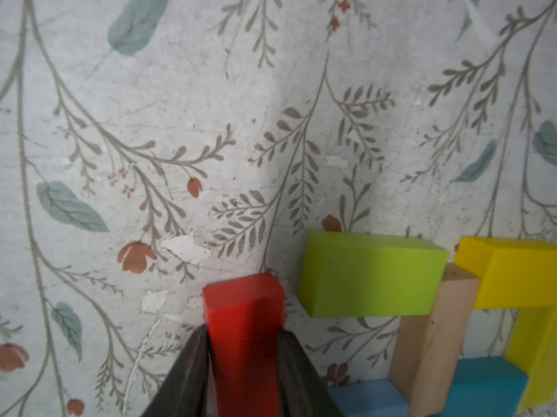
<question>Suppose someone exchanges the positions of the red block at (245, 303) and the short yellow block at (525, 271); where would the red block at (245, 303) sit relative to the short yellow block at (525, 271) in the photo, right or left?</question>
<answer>right</answer>
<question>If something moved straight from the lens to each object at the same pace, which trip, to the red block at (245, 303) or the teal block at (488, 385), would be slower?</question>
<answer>the teal block</answer>
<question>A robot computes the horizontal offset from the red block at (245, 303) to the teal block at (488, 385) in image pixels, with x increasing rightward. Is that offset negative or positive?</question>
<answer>positive</answer>
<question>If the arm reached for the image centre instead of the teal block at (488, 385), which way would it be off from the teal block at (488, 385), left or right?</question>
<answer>left</answer>
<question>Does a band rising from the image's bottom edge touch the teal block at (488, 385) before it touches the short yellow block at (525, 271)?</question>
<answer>yes</answer>
